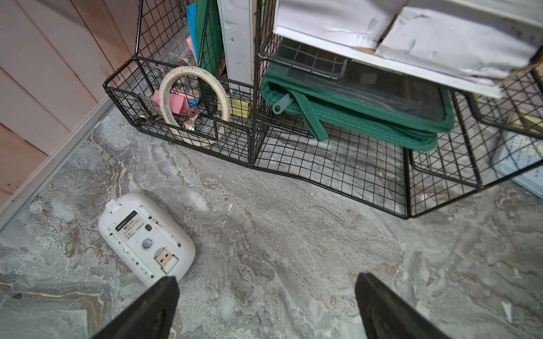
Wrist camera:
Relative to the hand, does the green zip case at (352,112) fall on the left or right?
Should be right.
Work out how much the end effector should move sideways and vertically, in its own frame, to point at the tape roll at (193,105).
In the tool frame, pointing the fingers straight at the tape roll at (193,105) calls for a shift of 10.8 cm left and 4.5 cm up.
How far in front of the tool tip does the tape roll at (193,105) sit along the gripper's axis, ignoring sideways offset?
22.9 cm forward.
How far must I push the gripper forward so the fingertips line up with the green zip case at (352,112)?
11.5 cm or so.
